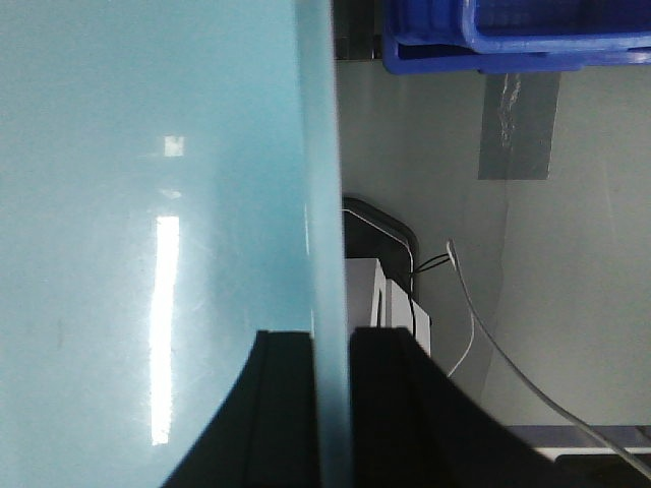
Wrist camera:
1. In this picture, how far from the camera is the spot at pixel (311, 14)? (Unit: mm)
about 97 mm
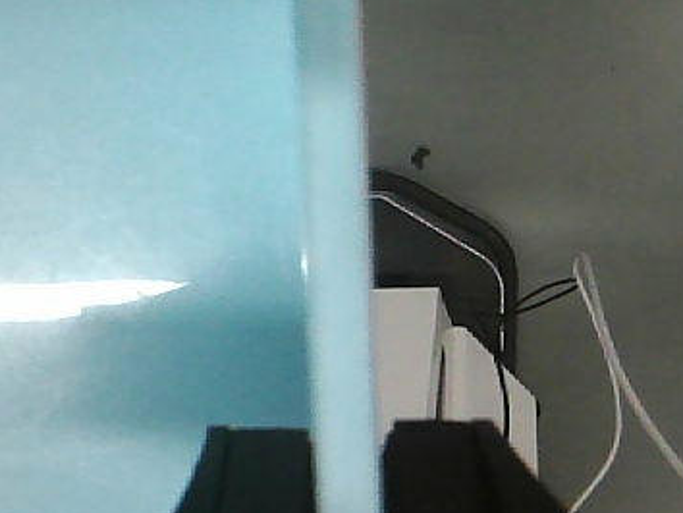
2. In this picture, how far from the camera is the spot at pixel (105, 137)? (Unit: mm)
about 162 mm
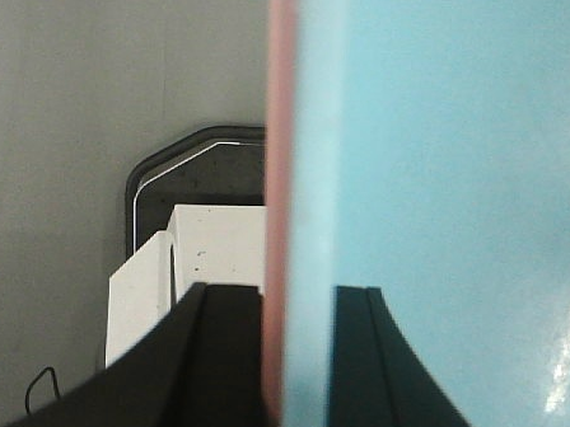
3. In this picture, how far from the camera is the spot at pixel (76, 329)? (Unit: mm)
about 1035 mm
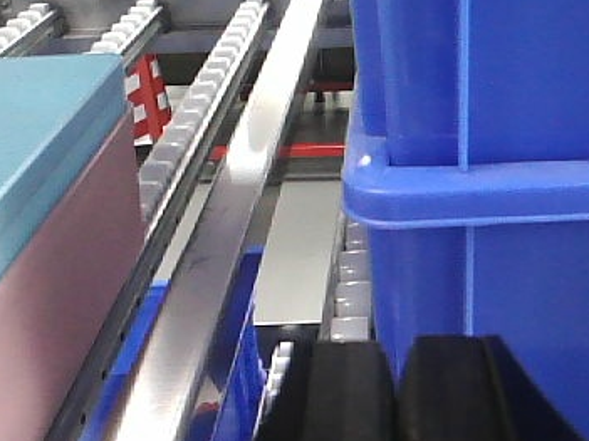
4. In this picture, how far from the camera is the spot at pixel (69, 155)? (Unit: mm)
about 439 mm
